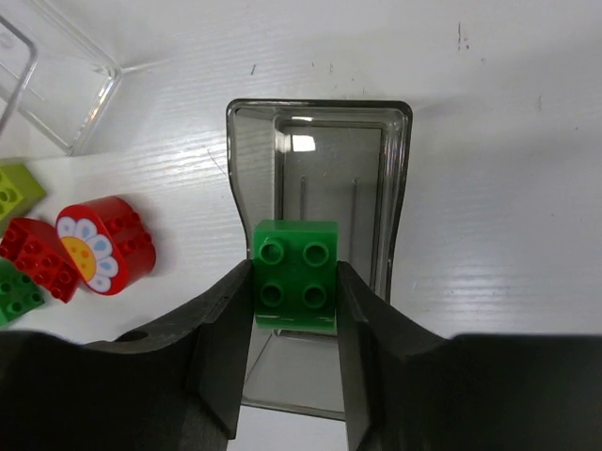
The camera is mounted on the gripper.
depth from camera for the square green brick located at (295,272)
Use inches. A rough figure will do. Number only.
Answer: 5
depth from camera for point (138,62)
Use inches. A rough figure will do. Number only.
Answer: 9
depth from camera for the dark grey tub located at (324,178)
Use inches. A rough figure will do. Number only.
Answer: 9
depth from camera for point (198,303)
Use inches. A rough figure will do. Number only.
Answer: 4
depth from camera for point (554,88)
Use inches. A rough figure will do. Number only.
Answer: 8
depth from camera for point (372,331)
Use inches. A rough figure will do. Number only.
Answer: 3
